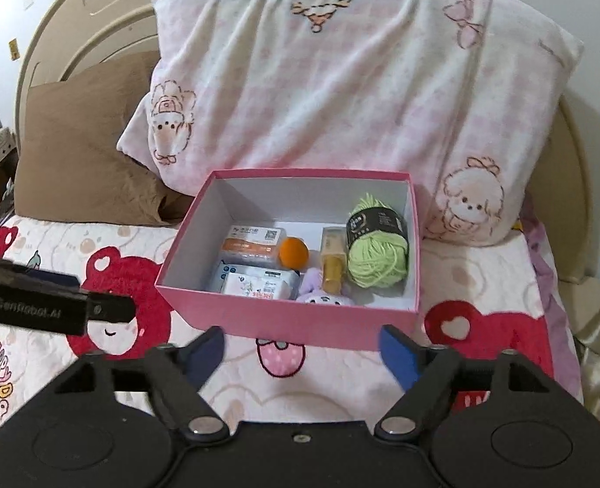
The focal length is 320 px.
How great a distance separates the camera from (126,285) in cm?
47.2

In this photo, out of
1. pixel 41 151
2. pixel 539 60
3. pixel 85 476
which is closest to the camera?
pixel 85 476

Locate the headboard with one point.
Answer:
(70, 34)

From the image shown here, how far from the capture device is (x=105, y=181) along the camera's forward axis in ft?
1.748

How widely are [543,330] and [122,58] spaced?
34.06 inches

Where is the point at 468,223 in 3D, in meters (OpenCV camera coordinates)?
(0.238, -0.032, 0.415)

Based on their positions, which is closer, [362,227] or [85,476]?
[85,476]

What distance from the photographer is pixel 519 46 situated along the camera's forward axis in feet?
0.933

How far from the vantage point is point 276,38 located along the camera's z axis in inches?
14.72

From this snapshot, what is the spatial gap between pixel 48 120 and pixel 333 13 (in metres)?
0.669

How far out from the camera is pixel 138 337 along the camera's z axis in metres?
0.408

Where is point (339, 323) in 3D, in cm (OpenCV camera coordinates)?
(4.0, 8.1, 32.0)

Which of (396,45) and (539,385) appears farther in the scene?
(396,45)

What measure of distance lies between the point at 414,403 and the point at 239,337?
364 millimetres

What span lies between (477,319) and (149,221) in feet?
1.769

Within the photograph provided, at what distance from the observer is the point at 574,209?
19.64 inches

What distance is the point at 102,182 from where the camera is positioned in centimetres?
53.5

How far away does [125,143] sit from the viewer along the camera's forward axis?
48.9 cm
